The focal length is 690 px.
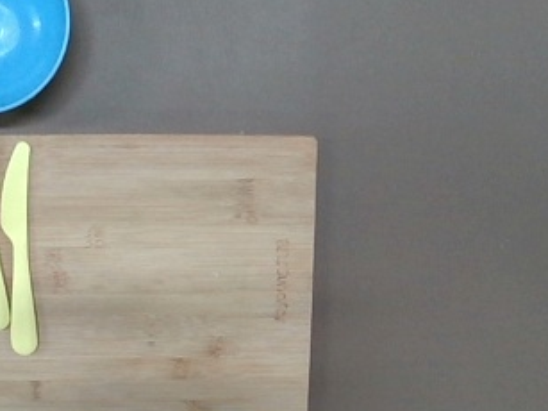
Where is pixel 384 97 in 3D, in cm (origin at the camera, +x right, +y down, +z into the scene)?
(8.7, -8.6, 58.8)

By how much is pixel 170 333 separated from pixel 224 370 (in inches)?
2.19

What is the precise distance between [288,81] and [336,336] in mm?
217

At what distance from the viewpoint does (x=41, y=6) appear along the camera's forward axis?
516 mm

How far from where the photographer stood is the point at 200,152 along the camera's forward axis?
55.4 centimetres

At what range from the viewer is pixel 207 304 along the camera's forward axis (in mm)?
566

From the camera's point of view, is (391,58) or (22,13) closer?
(22,13)

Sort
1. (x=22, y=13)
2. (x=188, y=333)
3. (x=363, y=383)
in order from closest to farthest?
(x=22, y=13)
(x=188, y=333)
(x=363, y=383)

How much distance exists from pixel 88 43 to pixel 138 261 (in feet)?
0.58

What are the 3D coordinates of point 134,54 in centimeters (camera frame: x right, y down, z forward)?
(-11.1, -12.0, 55.1)

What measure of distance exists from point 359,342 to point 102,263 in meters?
0.23

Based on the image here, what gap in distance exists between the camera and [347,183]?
0.59 metres

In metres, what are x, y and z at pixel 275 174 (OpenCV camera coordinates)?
(0.000, -0.024, 0.565)

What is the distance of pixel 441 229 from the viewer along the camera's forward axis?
60.5 centimetres

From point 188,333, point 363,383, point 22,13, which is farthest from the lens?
point 363,383

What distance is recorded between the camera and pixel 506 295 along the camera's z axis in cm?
62.0

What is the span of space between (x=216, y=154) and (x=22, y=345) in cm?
22.3

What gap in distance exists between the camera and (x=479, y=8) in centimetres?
59.4

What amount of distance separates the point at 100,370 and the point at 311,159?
0.24m

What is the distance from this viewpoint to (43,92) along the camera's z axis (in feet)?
1.78

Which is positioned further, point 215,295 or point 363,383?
point 363,383

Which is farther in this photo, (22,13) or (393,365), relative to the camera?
(393,365)

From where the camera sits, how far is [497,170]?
609 mm
